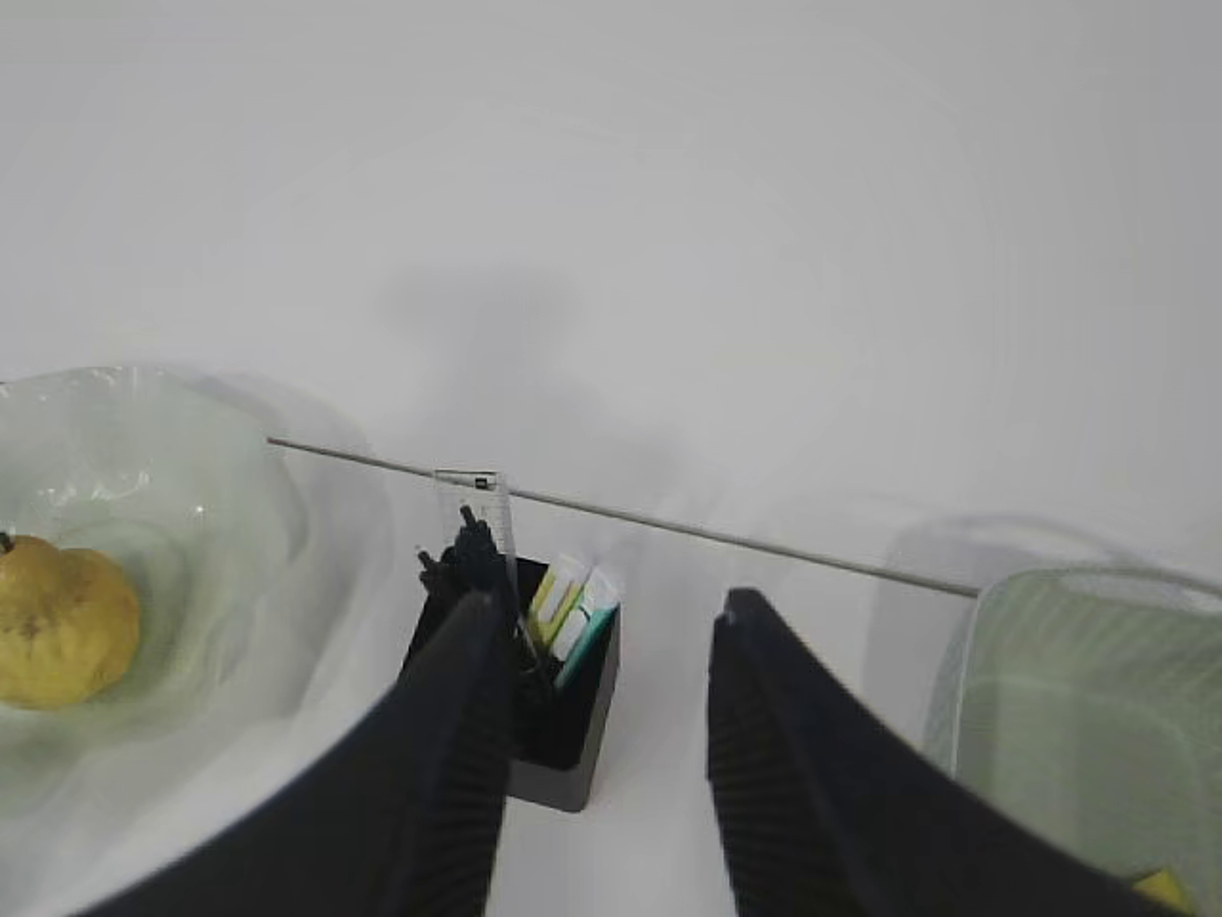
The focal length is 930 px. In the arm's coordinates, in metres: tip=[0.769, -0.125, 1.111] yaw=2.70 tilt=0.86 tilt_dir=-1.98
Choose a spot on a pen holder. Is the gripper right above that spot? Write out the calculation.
Pen holder: pixel (554, 763)
Where the gripper would land: (622, 788)
Error right in the image ≈ -0.025 m
Error up in the image ≈ 0.003 m
Image right, in the arm's axes = (cos(yaw), sin(yaw)) = (cos(2.70), sin(2.70)) = (-0.904, 0.427)
Image up, in the arm's axes = (-sin(yaw), cos(yaw)) = (-0.427, -0.904)
Move = error right · image right + error up · image up = -0.025 · (-0.904, 0.427) + 0.003 · (-0.427, -0.904) = (0.021, -0.013) m
Target = tip + move = (0.769, -0.125) + (0.021, -0.013) = (0.790, -0.138) m
Distance to move = √(0.021² + (-0.013)²) = 0.025 m
Lined up (within 0.02 m)? 0.025 ≥ 0.02, so no
